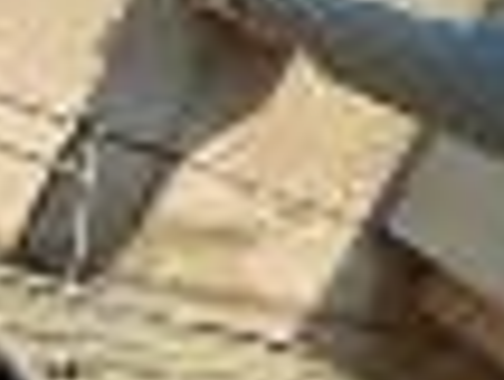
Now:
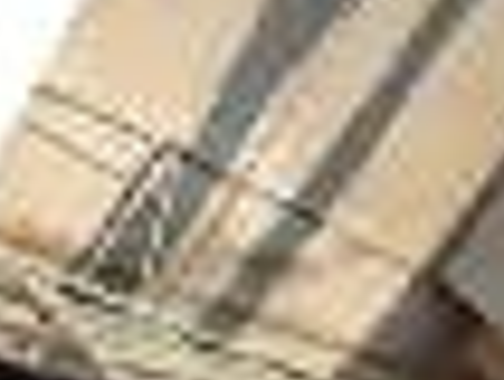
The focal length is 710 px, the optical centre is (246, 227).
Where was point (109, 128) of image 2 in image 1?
[24, 116]
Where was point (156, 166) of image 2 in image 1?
[74, 146]
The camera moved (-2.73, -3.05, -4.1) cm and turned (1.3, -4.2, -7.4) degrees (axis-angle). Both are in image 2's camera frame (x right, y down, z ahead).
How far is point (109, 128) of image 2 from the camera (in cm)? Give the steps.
In image 1: (24, 116)
Lens distortion: too large to triangulate
Depth by eye ~ 110.0 cm
